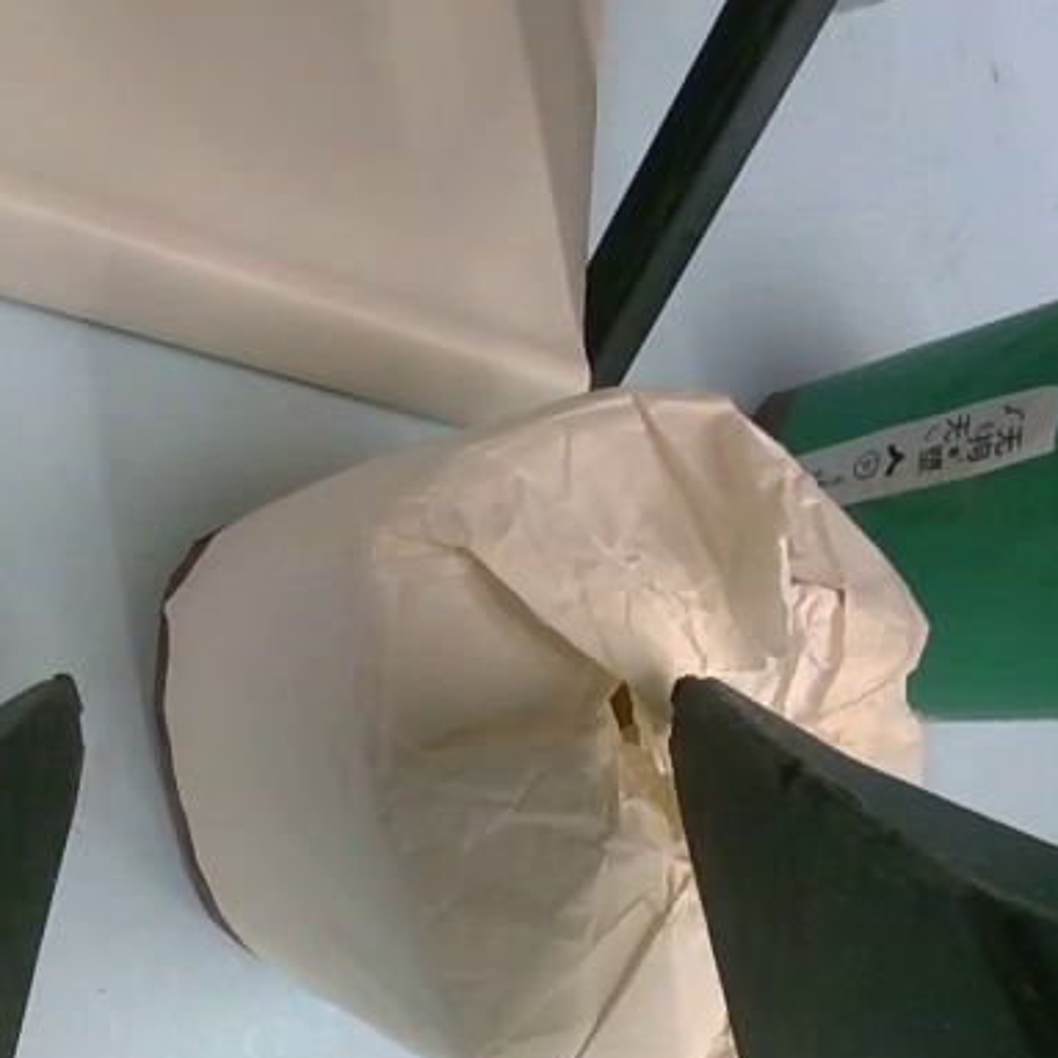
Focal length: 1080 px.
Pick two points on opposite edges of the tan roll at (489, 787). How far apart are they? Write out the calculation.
Physical size ≈ 11.3 cm
Endpoints: (370, 1020), (691, 393)
Apparent size = √((691 - 370)² + (1020 - 393)²) = 704 px
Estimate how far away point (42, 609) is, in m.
0.23
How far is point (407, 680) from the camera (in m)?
0.14
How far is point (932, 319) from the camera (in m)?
0.41
